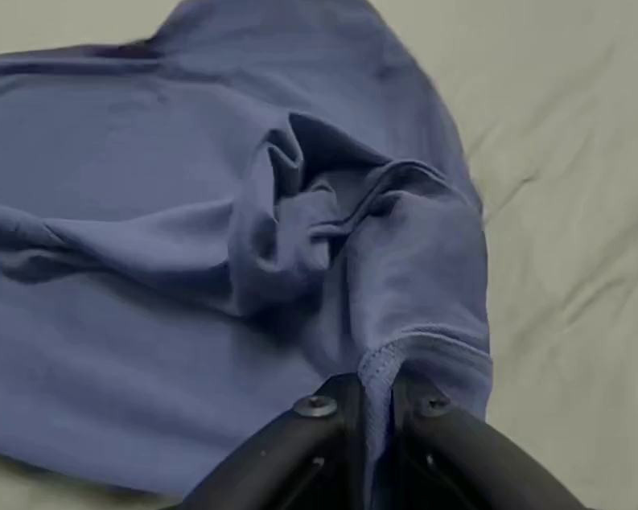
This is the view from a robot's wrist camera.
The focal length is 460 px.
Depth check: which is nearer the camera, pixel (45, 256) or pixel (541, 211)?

pixel (45, 256)

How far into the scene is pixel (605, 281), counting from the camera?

21.8cm

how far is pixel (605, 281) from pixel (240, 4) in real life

34.4cm

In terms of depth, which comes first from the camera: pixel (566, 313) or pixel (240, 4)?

pixel (566, 313)

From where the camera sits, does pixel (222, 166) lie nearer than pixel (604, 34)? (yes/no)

yes

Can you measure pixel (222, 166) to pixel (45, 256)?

8.7cm

